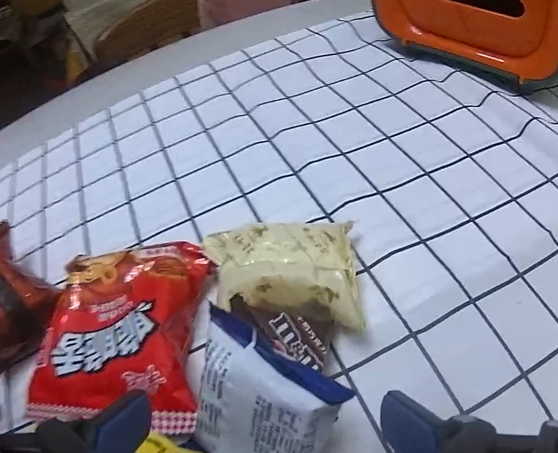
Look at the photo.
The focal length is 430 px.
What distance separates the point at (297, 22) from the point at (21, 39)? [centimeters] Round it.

305 cm

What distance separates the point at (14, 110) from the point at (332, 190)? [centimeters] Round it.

278 cm

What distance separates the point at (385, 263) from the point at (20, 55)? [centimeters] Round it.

374 cm

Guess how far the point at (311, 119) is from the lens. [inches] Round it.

13 in

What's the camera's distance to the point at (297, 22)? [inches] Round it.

19 in

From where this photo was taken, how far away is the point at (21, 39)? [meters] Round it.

2.57 m

